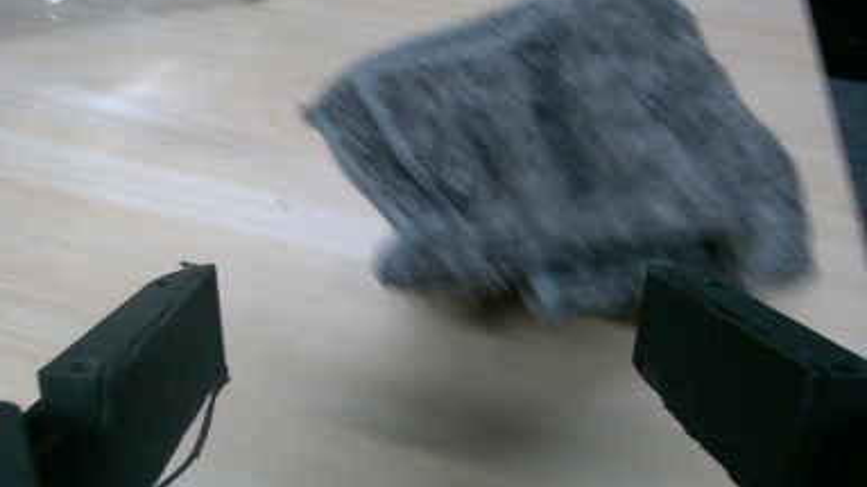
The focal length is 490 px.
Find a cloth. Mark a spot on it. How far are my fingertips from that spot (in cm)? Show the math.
Where the fingertips would meet: pixel (425, 282), depth ≈ 11.2 cm
Cloth: pixel (573, 152), depth ≈ 14.4 cm
Forward = object depth - fingertip depth = 14.4 - 11.2 = 3.2 cm
Right of the fingertips ≈ 4.6 cm
Down from the fingertips ≈ -3.6 cm
Total distance = √(forward² + right² + down²) = √(3.2² + 4.6² + (-3.6)²) = 6.7 cm
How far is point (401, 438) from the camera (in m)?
0.139
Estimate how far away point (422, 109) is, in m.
0.168
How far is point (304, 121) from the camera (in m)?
0.197
